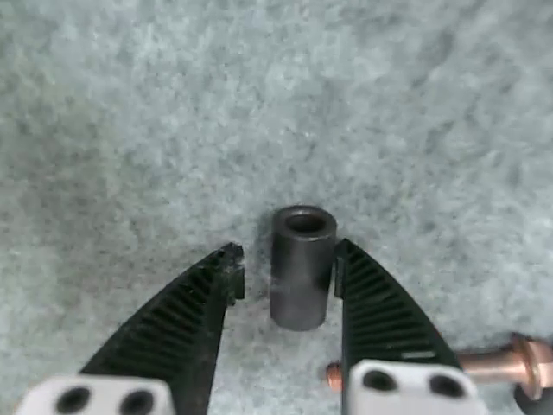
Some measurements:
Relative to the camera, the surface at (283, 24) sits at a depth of 91 millimeters.
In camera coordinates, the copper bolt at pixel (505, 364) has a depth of 129 millimeters.
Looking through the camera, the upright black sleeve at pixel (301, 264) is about 106 millimeters away.
